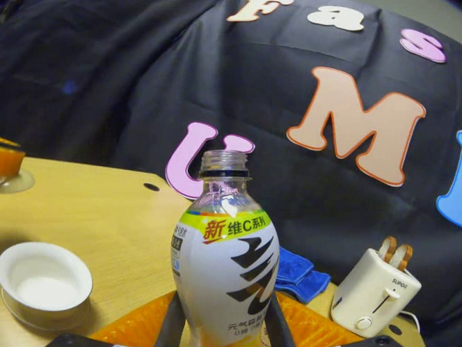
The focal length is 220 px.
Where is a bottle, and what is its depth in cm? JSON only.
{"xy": [225, 245], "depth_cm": 10.5}
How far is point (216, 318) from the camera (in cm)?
10.7
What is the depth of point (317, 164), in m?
0.611
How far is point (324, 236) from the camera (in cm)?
60.2
